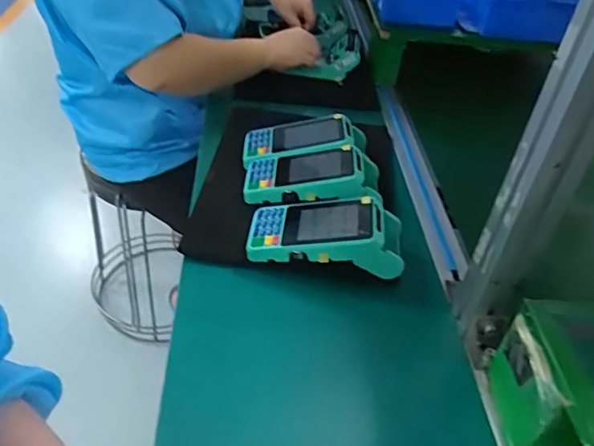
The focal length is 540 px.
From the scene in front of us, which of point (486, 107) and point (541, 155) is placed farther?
point (486, 107)

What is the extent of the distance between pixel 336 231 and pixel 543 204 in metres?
0.219

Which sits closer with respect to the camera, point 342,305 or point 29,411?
point 29,411

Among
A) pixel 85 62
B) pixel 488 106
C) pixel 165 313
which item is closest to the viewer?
pixel 85 62

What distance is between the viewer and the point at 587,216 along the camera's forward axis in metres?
1.015

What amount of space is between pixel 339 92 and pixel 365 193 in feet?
1.167

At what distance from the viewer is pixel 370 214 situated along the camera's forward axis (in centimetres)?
60.3

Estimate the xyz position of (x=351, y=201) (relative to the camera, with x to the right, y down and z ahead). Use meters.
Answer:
(0.063, -0.024, 0.612)

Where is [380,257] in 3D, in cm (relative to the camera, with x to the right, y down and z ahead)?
(8.9, 3.7, 57.2)

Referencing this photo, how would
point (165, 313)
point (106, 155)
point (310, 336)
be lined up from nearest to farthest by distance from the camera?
point (310, 336) → point (106, 155) → point (165, 313)

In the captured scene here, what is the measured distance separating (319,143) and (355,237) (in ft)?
0.597

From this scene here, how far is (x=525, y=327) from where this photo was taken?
460 mm

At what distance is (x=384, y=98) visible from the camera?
930mm

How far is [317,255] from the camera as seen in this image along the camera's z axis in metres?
0.585

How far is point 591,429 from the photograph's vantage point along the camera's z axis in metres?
0.377

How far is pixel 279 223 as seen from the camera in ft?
2.010

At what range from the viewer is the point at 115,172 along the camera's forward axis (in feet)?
3.198

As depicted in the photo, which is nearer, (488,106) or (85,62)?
(85,62)

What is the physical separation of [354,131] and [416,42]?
1.049 ft

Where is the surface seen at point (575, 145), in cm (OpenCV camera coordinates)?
(20.6, -5.7, 39.6)

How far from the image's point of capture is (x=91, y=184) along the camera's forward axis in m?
1.099

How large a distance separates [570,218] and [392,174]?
1.491ft

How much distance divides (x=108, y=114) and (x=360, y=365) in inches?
24.30
